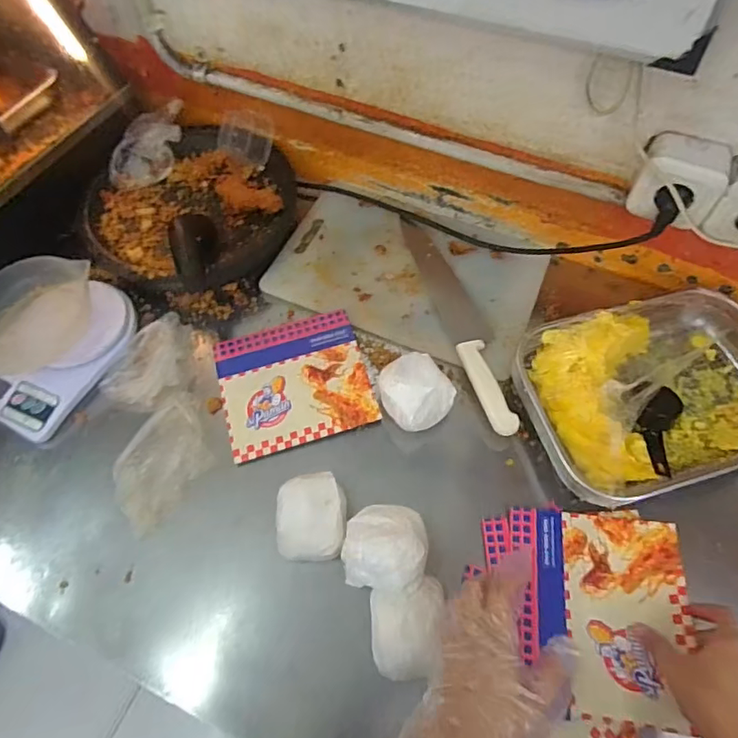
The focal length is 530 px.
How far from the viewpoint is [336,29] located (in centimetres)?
60.6

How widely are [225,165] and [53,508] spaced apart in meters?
0.519

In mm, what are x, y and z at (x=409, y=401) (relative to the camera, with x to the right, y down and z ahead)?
(45, 32, 590)

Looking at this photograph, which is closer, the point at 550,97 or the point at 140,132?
the point at 550,97

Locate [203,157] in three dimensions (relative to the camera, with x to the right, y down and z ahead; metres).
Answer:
(-0.253, -0.330, 0.801)

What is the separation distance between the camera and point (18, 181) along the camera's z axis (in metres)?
0.679

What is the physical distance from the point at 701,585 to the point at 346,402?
16.02 inches

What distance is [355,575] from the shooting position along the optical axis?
0.525 m

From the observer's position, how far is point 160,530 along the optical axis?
583 millimetres

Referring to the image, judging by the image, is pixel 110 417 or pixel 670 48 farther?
pixel 110 417

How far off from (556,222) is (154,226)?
559mm

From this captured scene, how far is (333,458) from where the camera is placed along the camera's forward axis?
620mm

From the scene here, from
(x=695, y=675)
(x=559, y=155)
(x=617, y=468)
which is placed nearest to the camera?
(x=695, y=675)

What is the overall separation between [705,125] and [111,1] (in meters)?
0.794

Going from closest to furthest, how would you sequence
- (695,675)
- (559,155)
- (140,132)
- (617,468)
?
(695,675)
(617,468)
(559,155)
(140,132)

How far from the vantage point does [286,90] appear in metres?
0.711

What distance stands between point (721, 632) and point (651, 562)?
82mm

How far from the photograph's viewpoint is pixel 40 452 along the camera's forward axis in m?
0.618

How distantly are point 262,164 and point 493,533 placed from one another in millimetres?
600

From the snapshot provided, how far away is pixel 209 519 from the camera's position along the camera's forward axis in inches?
23.25

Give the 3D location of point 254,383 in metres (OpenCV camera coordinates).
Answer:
(-0.137, 0.014, 0.651)

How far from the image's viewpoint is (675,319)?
66.7cm

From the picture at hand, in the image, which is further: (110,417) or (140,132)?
(140,132)
